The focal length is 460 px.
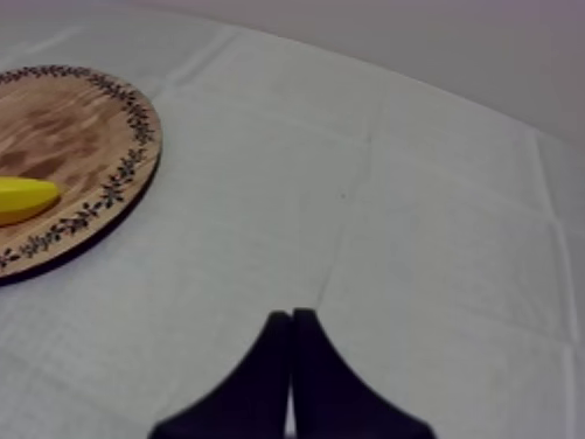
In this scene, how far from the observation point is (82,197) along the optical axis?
1.077 feet

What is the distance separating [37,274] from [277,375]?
0.27 meters

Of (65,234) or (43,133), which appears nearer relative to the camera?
(65,234)

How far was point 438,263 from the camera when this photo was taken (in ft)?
1.21

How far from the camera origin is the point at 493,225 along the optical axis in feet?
1.36

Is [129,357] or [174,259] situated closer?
[129,357]

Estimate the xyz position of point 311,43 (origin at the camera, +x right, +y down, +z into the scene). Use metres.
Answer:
(0.025, -0.245, 0.600)

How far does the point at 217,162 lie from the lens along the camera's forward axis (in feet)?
1.31

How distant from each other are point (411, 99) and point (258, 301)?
0.36 metres

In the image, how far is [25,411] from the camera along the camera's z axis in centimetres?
21.7

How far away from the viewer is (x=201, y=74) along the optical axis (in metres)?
0.50

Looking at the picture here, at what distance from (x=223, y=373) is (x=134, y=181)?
0.17m

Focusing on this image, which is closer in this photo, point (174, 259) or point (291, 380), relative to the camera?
point (291, 380)

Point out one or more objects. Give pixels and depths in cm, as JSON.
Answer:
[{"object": "board", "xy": [33, 122], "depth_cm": 38.6}]

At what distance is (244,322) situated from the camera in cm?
29.4

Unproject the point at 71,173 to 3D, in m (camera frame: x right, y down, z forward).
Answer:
(-0.185, -0.039, 0.347)

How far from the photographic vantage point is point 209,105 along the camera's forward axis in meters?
0.46

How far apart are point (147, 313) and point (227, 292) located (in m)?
0.06
